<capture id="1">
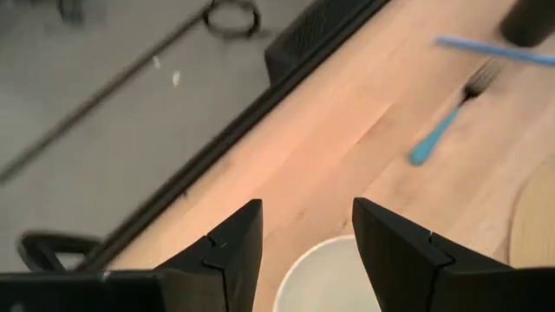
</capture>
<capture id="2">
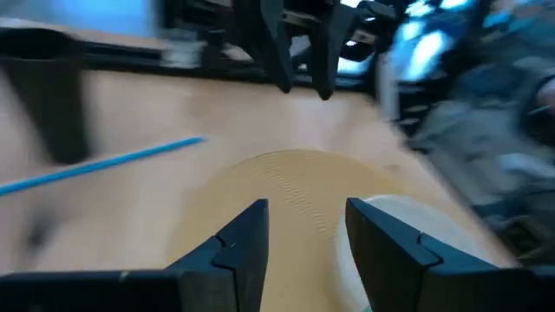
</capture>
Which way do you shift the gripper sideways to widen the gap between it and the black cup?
Right.

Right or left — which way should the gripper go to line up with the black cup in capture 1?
Right.

